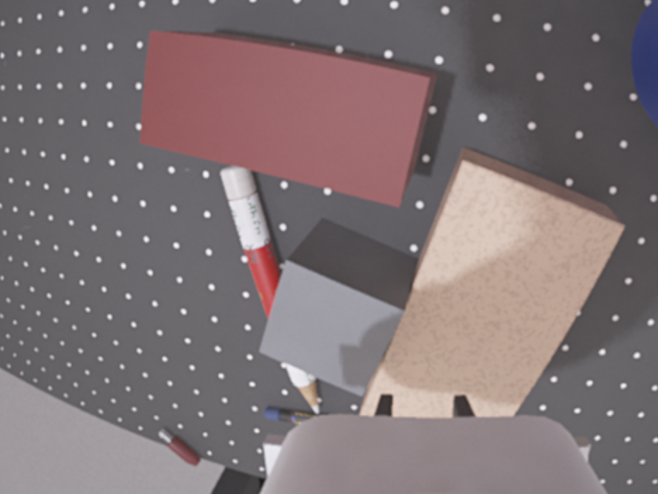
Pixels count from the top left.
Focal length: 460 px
i need the depth for the box at (492, 290)
[inches] Number only.
=> 7.1
Can you tell how far the block at (338, 306) is from the camera? [inches] Number only.
=> 7.0
Work out how far the block at (338, 306) is from the marker at (260, 255). [inches] Number only.
=> 2.4
From the camera, how far is the marker at (260, 255)? [inches] Number only.
=> 8.7
How far back from the lens is point (311, 16)? [inches] Number only.
=> 7.2
Can you measure the box at (492, 290) to the plug at (180, 449)? [inches] Number only.
=> 10.5
